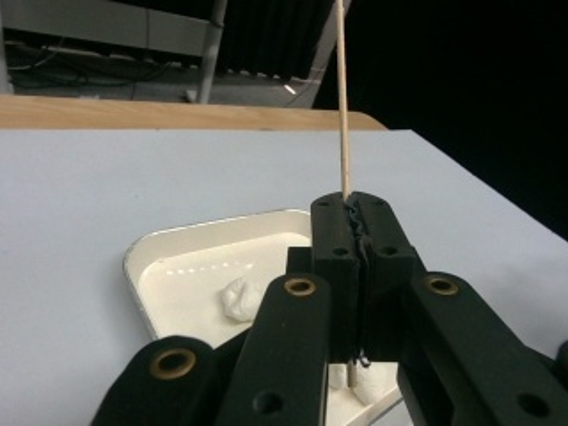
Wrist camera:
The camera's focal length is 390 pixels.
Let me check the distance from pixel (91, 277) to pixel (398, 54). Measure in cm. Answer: 106.9 centimeters.
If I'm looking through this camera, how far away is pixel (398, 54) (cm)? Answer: 106.8 centimeters.
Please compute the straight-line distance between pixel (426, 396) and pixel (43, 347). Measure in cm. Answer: 17.9 centimeters.
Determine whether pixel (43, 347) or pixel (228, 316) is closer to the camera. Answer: Pixel (43, 347).
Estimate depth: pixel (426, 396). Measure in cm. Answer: 6.7 centimeters.
